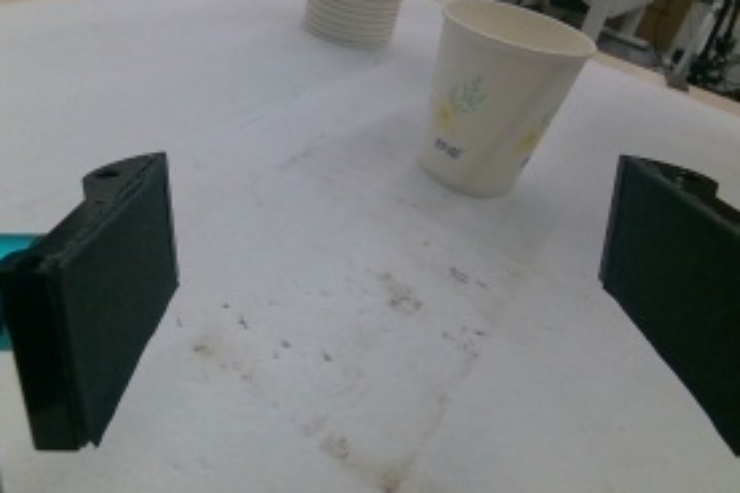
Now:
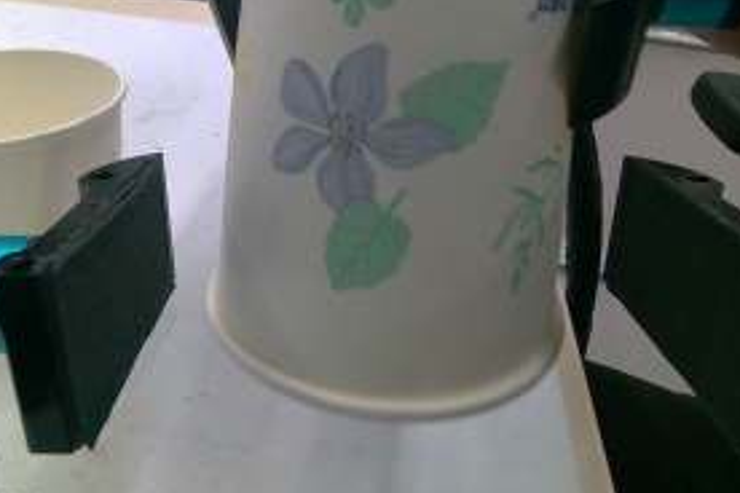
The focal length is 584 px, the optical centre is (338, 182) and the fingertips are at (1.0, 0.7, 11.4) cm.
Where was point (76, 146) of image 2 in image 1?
[563, 71]
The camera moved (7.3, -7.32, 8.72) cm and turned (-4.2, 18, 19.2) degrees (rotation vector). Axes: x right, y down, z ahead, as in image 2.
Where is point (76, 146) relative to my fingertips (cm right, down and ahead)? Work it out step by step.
Match in image 1: (563, 71)
Lens distortion: small
Corrected for the turn = (563, 71) rotated by (4.2, -18, -19.2) degrees = (322, -2)
Disparity in x = 322 - 76 = 246 px
Pixels from centre = 322 - 338 = -16 px
Depth = (focal length * move right - pixels from centre * move ahead) / disparity = (584 * 7.3 - (-16) * 8.72) / 246 = (4263.2 - (-139.52)) / 246 = 4402.72 / 246 = 17.9 cm
Right of the camera = (x - centre x) * depth / focal length = (76 - 338) * 17.9 / 584 = -8.0 cm
Down from the camera = (y - centre y) * depth / focal length = (146 - 182) * 17.9 / 584 = -1.1 cm
Offset = (right, down, depth) - fingertips = (-8.0, -1.1, 17.9) - (1.0, 0.7, 11.4) = (-9.0, -1.8, 6.5) cm
Would the fingertips close on that exact spot? no
